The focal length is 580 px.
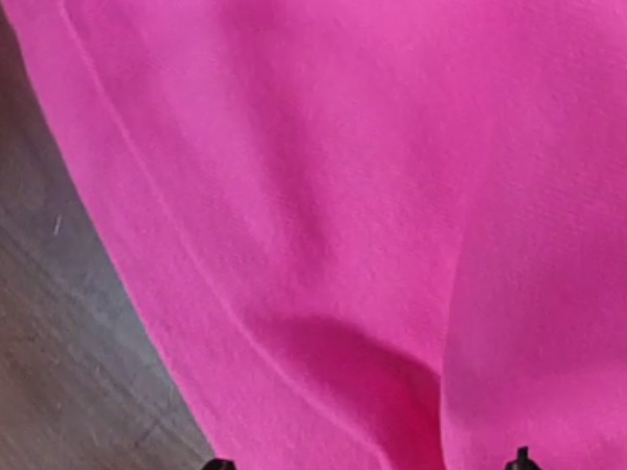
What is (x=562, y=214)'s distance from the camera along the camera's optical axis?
124 mm

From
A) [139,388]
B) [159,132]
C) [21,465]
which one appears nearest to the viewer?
[159,132]

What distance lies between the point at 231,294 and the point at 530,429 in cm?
9.0

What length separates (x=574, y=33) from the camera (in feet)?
0.38

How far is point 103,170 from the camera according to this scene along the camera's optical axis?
0.19 meters

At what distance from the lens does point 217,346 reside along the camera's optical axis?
0.581ft

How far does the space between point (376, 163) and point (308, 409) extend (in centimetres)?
7.4

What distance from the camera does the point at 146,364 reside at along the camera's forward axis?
19.9cm

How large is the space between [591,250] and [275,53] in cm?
9.7

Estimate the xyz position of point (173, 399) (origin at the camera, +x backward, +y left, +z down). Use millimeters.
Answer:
(-195, 50, 58)

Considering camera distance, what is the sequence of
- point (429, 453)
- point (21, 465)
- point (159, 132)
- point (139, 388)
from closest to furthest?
point (429, 453)
point (159, 132)
point (139, 388)
point (21, 465)

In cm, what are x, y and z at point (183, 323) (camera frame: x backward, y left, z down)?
(-18.2, 4.2, 2.9)

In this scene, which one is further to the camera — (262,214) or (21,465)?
(21,465)

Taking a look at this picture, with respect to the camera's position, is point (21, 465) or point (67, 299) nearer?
point (67, 299)

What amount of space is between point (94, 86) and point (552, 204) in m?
0.15

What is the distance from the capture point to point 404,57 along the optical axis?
0.14m

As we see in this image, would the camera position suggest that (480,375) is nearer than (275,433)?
Yes

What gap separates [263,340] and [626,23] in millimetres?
126

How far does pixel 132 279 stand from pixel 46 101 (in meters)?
0.07

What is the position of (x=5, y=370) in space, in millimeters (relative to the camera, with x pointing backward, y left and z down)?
(-240, 143, 65)

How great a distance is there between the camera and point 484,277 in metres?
0.14

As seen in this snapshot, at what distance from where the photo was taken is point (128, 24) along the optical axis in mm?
174

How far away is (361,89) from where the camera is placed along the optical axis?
147 millimetres
